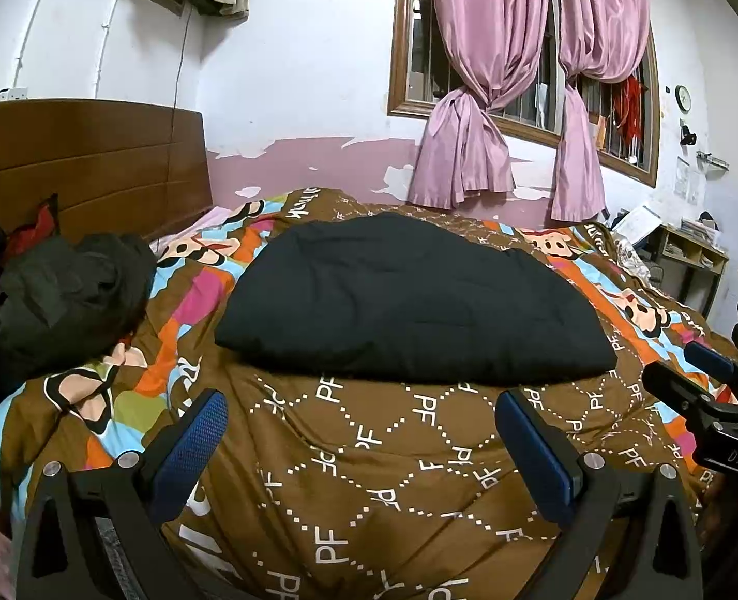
camera range to the brown patterned quilt at [382, 469]:
27.3 centimetres
which farther the surface at [417, 340] or the surface at [277, 475]:
the surface at [417, 340]
the surface at [328, 447] camera range:
27.7 centimetres
the surface at [307, 375] observed depth:
33.6 centimetres
the surface at [295, 497] range from camera:
21.6 centimetres
